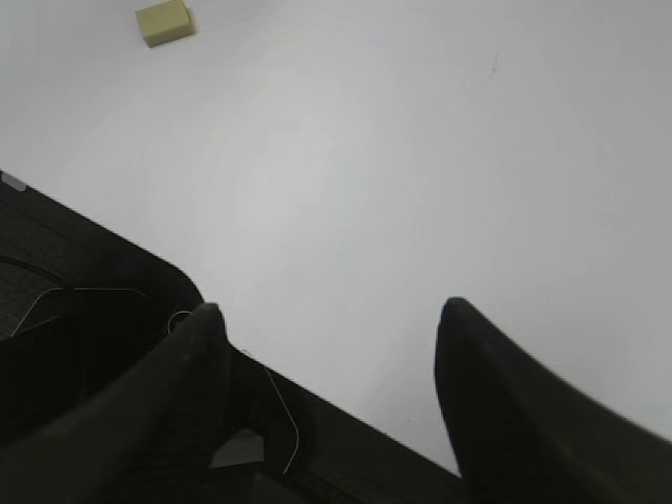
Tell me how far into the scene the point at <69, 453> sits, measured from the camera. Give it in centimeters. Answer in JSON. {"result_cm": 6.6}
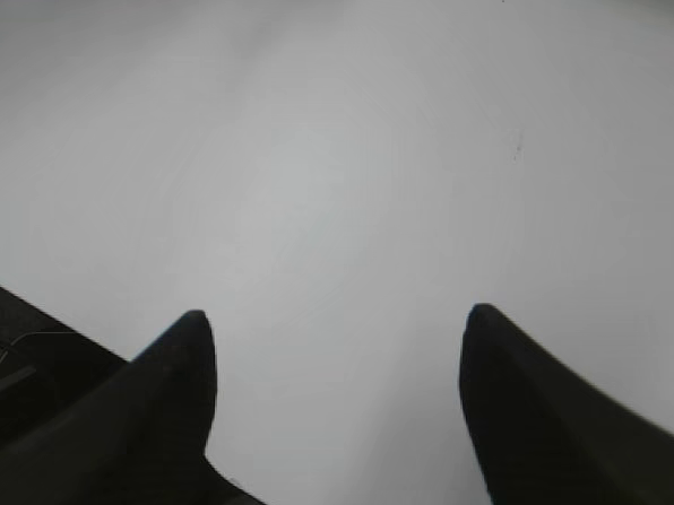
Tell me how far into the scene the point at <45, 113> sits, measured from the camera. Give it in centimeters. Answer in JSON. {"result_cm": 32.6}
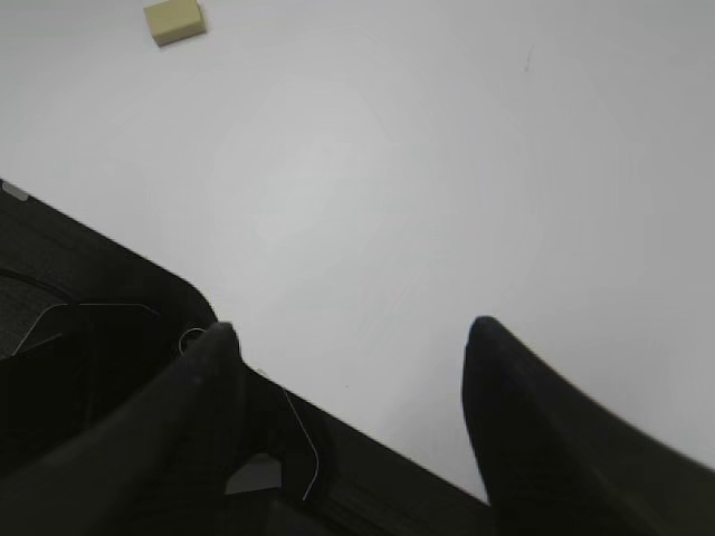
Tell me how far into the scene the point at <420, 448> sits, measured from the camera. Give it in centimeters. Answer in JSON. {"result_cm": 27.9}
